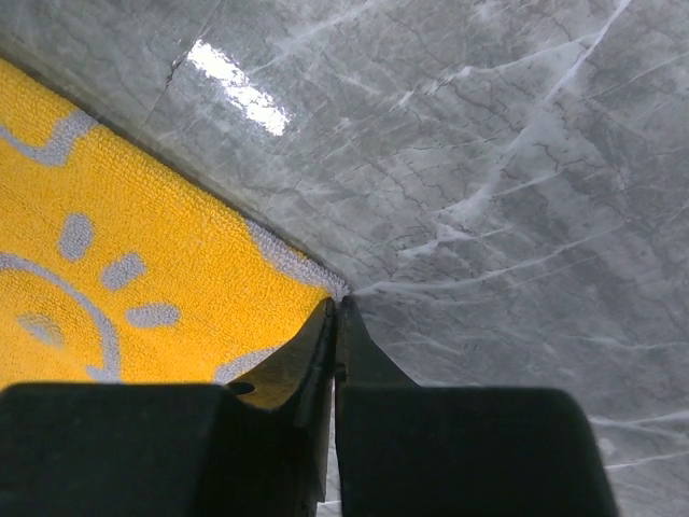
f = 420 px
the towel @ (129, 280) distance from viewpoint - 155mm.
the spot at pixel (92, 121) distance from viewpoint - 133mm.
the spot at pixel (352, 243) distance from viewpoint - 139mm.
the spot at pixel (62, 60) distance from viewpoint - 128mm.
